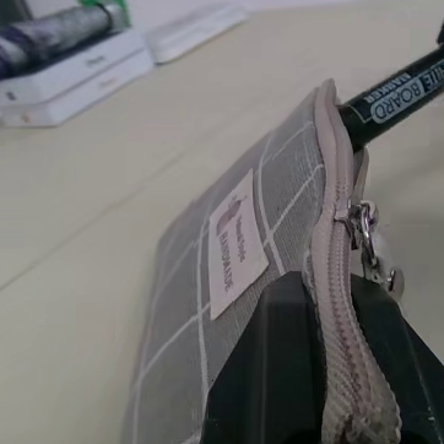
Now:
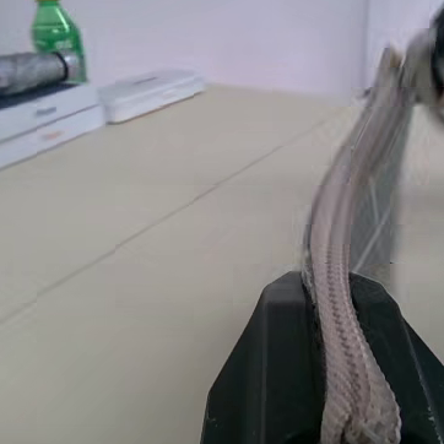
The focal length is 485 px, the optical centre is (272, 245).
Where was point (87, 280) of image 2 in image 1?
[145, 196]
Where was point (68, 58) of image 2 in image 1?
[109, 7]
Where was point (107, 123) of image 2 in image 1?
[155, 64]
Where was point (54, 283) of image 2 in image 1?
[117, 203]
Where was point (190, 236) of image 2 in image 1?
[235, 147]
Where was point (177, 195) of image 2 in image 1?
[222, 115]
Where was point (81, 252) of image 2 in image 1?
[138, 175]
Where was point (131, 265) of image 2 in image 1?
[183, 179]
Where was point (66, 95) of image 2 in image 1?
[114, 42]
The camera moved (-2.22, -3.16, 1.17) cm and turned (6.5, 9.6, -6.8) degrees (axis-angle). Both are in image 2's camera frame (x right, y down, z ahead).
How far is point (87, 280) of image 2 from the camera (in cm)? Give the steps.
In image 1: (145, 196)
Lens distortion: small
With the camera's turn undone = (145, 196) rotated by (-6.5, -9.6, 6.8) degrees = (59, 229)
Disparity in y = 229 - 280 = -51 px
Pixels from centre = 229 - 245 = -16 px
Depth = (focal length * move down - pixels from centre * move ahead) / disparity = (485 * (-3.16) - (-16) * 1.17) / (-51) = (-1532.6 - (-18.72)) / (-51) = -1513.88 / (-51) = 29.7 cm
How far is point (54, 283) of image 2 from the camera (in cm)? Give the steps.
In image 1: (117, 203)
Lens distortion: small
With the camera's turn undone = (117, 203) rotated by (-6.5, -9.6, 6.8) degrees = (26, 233)
Disparity in y = 233 - 283 = -50 px
Pixels from centre = 233 - 245 = -12 px
Depth = (focal length * move down - pixels from centre * move ahead) / disparity = (485 * (-3.16) - (-12) * 1.17) / (-50) = (-1532.6 - (-14.04)) / (-50) = -1518.56 / (-50) = 30.4 cm
